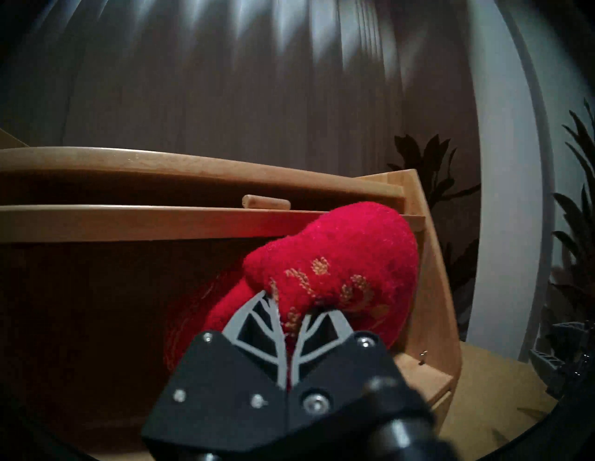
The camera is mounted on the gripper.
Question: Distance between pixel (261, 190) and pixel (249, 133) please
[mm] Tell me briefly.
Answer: roughly 991mm

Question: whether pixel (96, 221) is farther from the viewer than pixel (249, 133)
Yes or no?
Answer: No

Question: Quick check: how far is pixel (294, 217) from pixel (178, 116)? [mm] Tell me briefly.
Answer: ~1022mm

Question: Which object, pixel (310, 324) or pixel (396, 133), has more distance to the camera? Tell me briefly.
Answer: Pixel (396, 133) is the more distant one.

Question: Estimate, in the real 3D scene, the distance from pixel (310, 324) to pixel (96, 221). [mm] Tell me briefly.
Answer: The distance is about 109mm.

